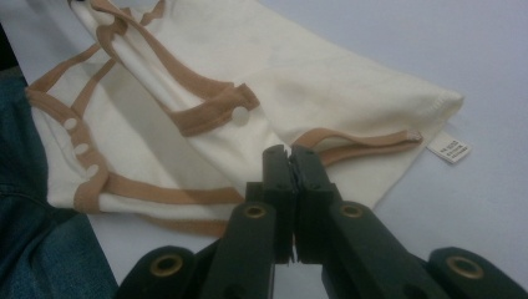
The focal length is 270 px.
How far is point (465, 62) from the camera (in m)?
0.225
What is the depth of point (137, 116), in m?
0.195
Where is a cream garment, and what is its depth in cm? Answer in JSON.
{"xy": [217, 55], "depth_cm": 23.2}
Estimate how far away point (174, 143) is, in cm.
18.0
